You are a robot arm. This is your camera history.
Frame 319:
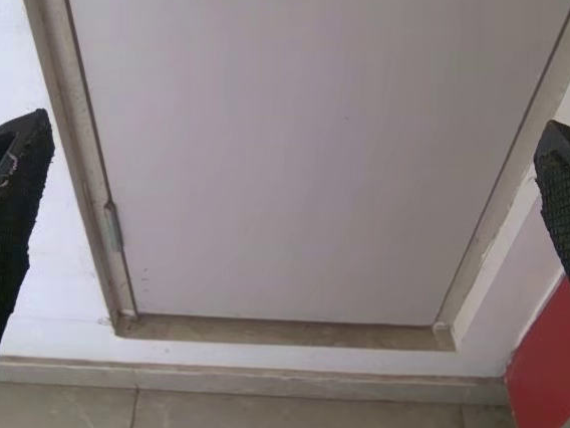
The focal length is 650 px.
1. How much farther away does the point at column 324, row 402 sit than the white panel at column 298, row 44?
55.5 cm.
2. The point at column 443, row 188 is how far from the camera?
Around 85.7 cm.
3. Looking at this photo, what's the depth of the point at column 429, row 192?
Maybe 86.4 cm.
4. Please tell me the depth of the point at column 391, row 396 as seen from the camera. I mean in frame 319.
Roughly 122.9 cm.
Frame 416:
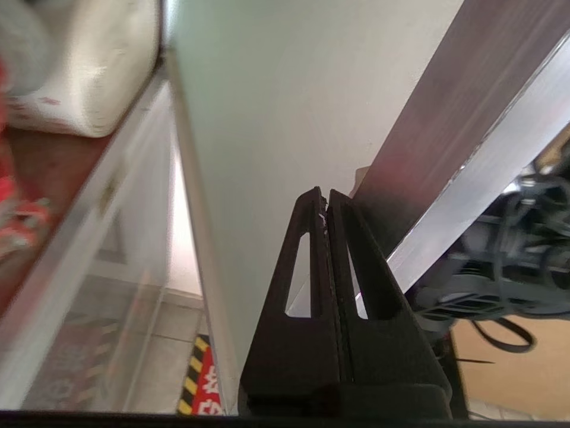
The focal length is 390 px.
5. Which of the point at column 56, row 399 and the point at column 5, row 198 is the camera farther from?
The point at column 56, row 399, by depth.
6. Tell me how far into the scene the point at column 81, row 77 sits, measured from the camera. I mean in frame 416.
Estimated at 43.7 cm.
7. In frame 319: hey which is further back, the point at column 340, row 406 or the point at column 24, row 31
The point at column 340, row 406 is farther.
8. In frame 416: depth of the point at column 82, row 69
It's 43.7 cm away.
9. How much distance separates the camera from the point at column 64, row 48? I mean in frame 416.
Its depth is about 41.1 cm.
